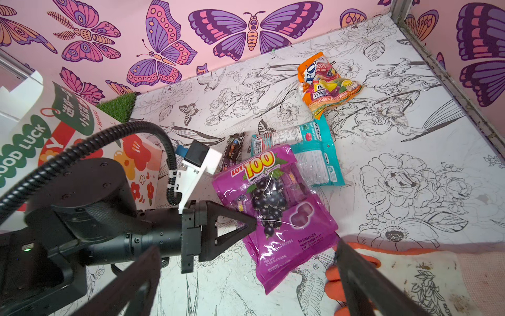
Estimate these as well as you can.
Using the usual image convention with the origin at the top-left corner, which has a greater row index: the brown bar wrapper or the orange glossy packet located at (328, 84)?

the brown bar wrapper

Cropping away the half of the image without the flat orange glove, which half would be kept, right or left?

right

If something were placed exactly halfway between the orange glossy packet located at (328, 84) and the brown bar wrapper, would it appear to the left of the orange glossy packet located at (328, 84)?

yes

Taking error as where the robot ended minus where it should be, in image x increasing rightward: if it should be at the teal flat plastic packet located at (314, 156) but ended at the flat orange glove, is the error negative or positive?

positive

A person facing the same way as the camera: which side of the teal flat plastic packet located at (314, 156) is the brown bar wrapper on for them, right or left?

left

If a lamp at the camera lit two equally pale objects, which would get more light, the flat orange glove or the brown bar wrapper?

the flat orange glove

